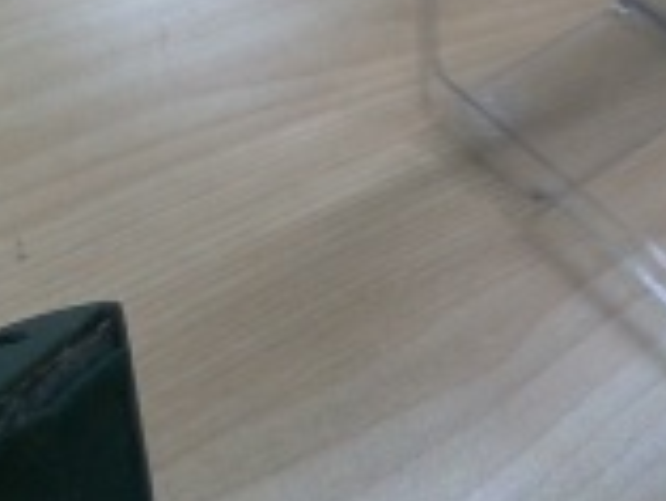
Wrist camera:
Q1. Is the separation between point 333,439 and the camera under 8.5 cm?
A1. No

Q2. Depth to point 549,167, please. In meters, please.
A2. About 0.237 m from the camera.

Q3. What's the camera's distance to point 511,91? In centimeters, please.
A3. About 25.5 cm from the camera.

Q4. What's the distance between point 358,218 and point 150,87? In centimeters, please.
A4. Close to 7.2 cm.

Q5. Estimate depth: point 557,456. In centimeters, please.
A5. The depth is 18.7 cm.

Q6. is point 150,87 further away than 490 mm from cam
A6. No

